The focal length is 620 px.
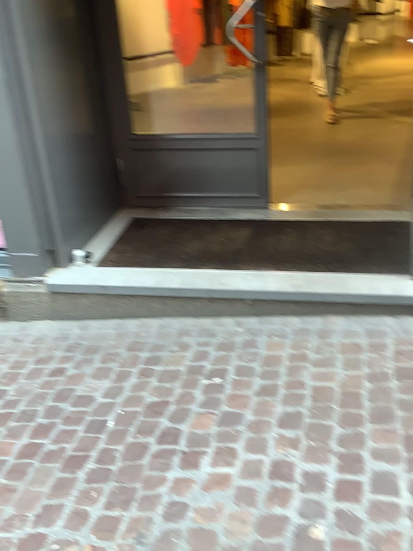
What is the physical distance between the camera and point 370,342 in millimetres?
2671

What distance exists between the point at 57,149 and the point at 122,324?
1.01m

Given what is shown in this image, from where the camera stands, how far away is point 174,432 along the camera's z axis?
233cm

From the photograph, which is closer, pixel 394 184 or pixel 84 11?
pixel 84 11

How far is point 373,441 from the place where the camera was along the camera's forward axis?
2.14 meters

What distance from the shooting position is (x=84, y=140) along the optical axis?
3.63m

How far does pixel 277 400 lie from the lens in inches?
95.2

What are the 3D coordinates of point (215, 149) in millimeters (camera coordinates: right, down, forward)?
(58, -771, 3766)

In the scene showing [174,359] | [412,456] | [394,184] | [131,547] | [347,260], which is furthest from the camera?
[394,184]

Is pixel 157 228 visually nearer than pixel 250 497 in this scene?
No

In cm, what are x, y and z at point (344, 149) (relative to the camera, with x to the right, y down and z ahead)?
(107, -98, 475)

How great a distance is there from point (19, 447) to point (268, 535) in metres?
1.04

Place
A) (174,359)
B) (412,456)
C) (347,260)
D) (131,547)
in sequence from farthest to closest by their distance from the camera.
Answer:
1. (347,260)
2. (174,359)
3. (412,456)
4. (131,547)

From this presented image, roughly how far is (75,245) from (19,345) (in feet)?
2.27

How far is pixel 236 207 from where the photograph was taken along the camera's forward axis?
150 inches

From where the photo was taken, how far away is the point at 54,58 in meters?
3.22

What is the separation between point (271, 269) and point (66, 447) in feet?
4.16

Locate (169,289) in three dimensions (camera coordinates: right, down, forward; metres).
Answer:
(-0.18, 0.07, 3.04)

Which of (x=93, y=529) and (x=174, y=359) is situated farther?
(x=174, y=359)

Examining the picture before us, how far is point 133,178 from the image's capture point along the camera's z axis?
3.96 meters

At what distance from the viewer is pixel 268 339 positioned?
280cm

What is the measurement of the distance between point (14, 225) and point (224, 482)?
1757 mm

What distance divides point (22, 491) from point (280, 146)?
348 cm
